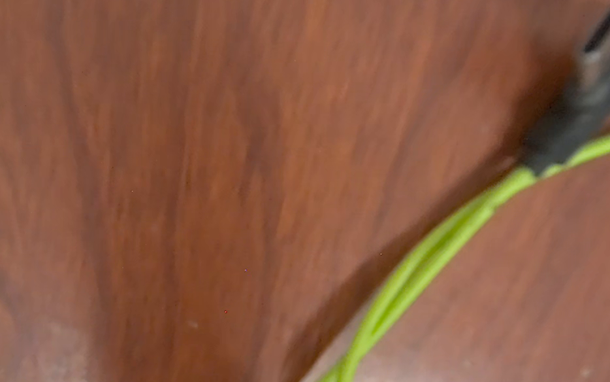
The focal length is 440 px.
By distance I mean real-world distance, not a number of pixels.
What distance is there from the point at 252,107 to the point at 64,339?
0.171 ft

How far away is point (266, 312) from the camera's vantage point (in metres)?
0.080

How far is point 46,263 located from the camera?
2.73 inches

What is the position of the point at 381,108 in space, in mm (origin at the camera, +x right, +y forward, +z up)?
(11, 77, 12)

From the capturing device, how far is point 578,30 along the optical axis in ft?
0.266

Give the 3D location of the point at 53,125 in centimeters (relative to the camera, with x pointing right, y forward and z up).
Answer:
(-4.1, 6.6, 1.0)

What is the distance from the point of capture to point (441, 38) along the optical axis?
7.7cm

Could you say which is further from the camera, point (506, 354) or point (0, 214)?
point (506, 354)

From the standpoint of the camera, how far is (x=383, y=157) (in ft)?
0.258

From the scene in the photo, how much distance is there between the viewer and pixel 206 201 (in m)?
0.074

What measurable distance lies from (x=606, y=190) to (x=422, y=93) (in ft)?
0.120

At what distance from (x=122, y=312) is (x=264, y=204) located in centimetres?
3.2

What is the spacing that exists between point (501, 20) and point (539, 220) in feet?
0.105

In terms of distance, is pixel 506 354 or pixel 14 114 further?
pixel 506 354

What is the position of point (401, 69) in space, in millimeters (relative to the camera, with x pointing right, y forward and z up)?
(14, 76, 17)

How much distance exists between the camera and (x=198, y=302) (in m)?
0.077

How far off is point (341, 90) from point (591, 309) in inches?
2.42

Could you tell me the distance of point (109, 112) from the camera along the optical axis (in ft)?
0.222

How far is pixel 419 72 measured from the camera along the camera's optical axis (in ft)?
0.253

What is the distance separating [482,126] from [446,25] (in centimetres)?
1.6
